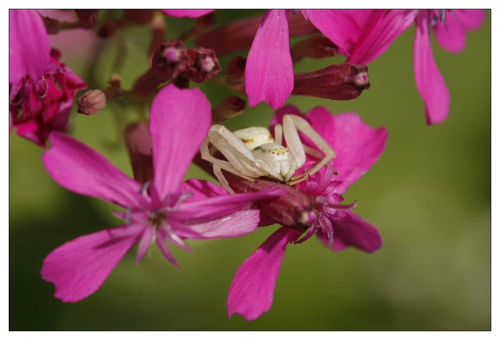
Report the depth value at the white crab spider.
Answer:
0.06 meters
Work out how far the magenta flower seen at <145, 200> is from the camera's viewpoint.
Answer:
0.05 meters
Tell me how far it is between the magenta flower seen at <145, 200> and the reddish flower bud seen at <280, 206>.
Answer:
0.01 meters
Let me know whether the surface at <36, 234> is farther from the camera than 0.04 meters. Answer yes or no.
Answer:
yes
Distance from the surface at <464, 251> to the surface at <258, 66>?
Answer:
0.04 meters
